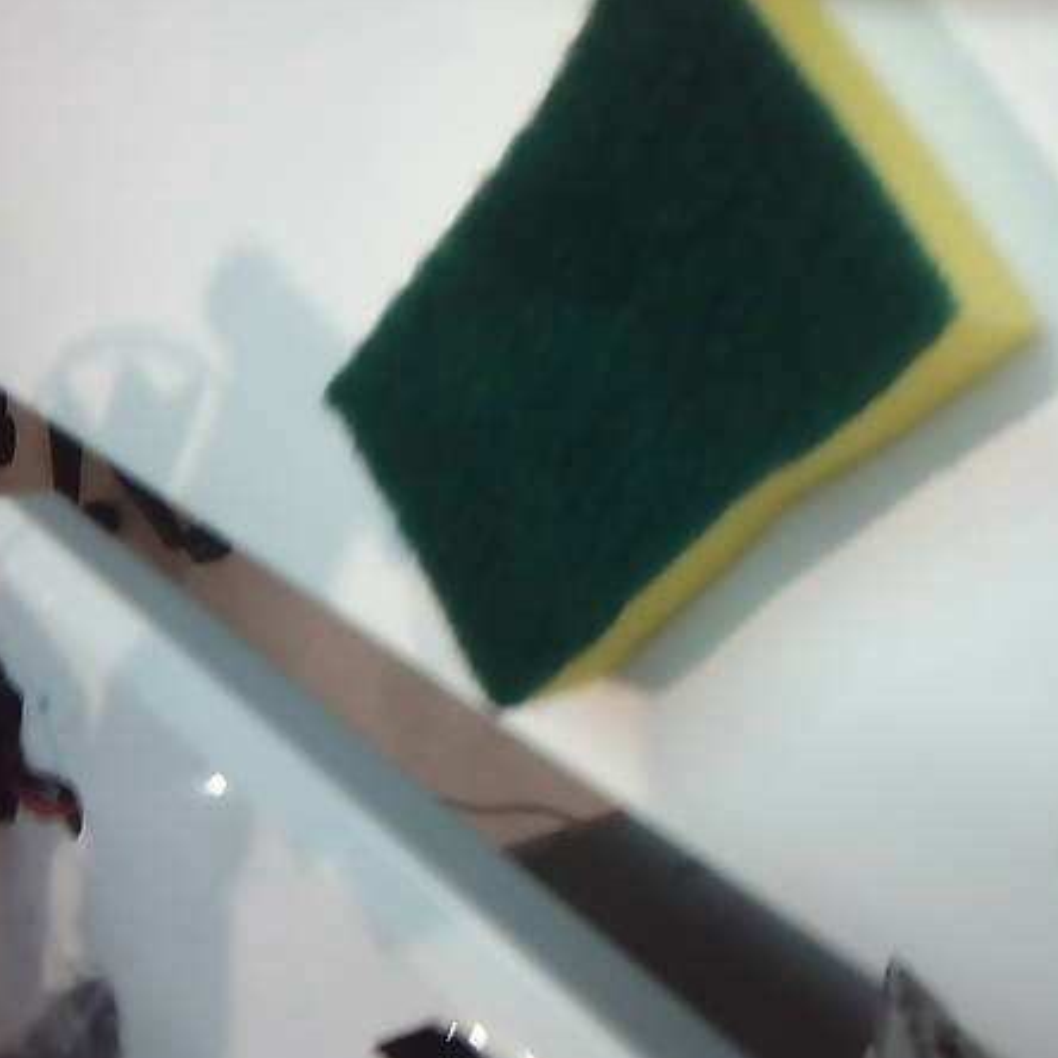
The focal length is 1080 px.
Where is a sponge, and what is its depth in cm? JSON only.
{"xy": [716, 277], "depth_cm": 14.5}
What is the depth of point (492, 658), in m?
0.182
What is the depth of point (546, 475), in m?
0.171
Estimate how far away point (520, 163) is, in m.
0.164
